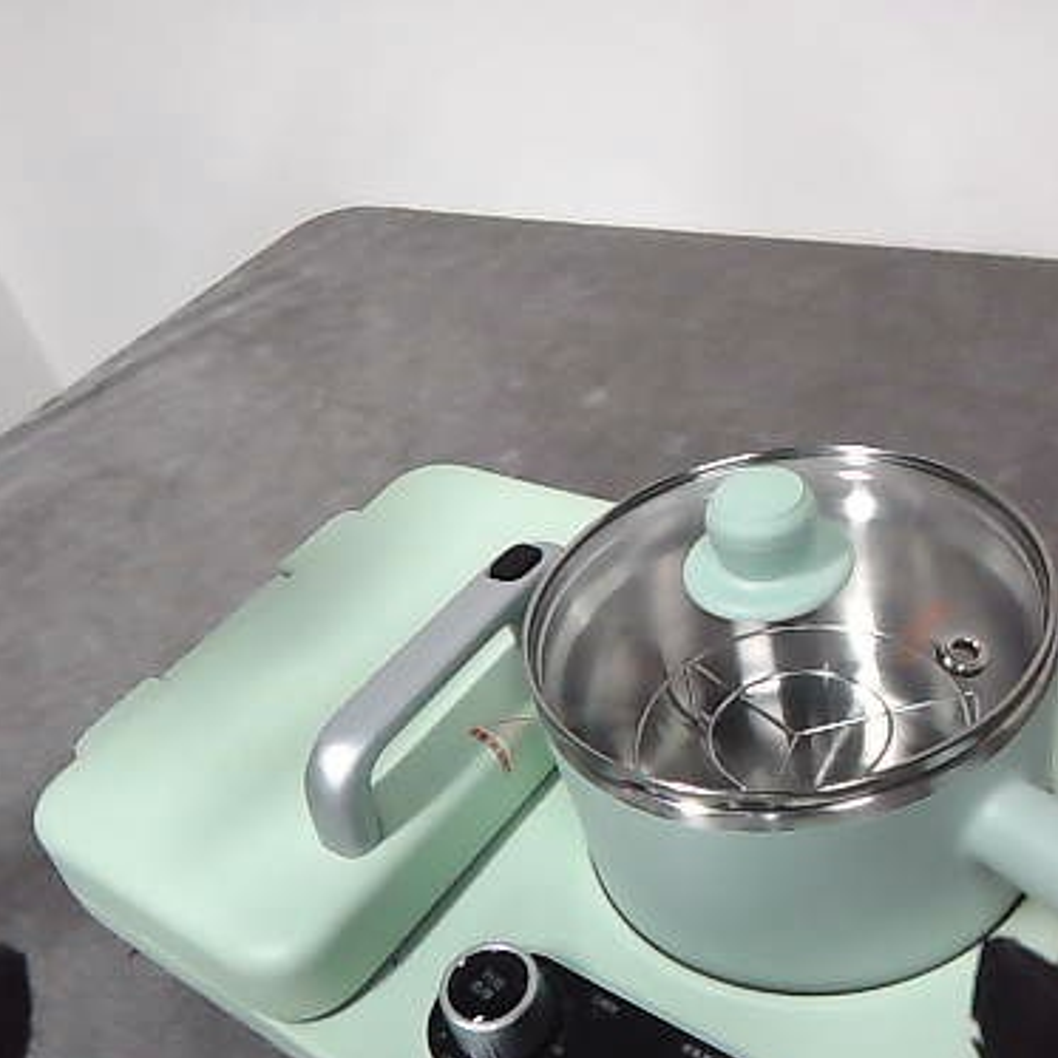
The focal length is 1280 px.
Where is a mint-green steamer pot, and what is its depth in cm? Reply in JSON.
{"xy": [789, 653], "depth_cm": 39.6}
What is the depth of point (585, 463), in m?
0.724
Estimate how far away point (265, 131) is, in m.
1.099
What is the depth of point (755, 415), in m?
0.716
